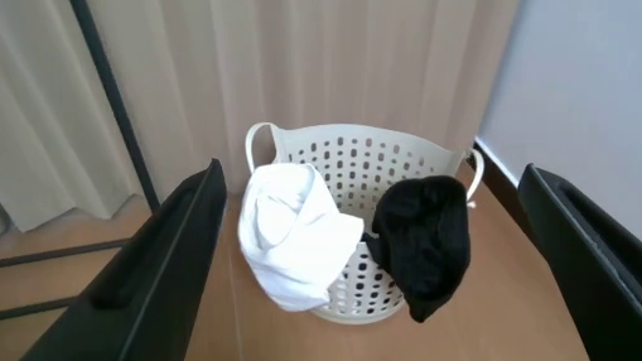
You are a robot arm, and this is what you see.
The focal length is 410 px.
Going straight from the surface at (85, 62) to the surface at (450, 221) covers 86.3 centimetres.
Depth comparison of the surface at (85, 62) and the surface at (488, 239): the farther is the surface at (488, 239).
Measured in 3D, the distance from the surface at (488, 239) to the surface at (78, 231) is 115.5 centimetres.
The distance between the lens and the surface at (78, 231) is 116.6 centimetres.
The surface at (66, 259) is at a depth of 109.2 centimetres.
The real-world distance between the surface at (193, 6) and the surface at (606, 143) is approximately 95.4 centimetres.
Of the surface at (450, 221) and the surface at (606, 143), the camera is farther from the surface at (606, 143).
